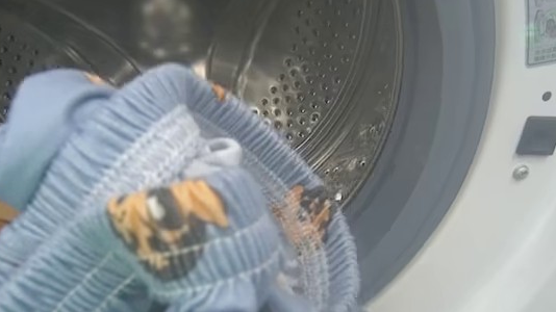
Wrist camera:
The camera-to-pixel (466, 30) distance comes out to 24.0 cm.
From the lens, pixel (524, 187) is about 28.8 cm away.
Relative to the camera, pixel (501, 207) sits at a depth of 29.2 cm.
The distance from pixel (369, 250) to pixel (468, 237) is 5.5 cm.
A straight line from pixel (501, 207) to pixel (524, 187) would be 1.5 cm long.
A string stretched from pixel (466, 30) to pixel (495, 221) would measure 11.3 cm.
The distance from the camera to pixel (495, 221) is 29.5 cm.
